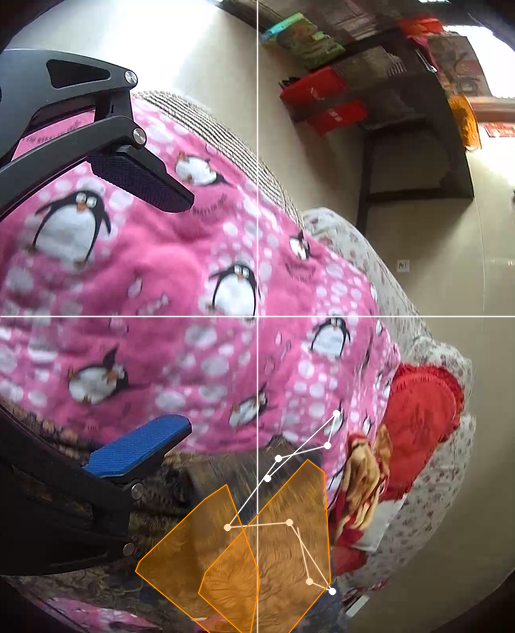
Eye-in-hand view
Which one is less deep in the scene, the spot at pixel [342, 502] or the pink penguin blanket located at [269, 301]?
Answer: pink penguin blanket located at [269, 301]
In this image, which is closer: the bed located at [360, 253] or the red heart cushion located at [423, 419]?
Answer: bed
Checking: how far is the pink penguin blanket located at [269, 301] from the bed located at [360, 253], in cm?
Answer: 28.5
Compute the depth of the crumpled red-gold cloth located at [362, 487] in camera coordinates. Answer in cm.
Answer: 29.2
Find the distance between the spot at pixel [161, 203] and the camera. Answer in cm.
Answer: 9.7
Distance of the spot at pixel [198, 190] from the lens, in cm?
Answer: 17.5
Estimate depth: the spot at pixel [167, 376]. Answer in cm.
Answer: 17.3
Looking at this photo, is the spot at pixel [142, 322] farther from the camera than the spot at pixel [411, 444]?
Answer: No.
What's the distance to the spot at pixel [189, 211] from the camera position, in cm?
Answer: 17.2
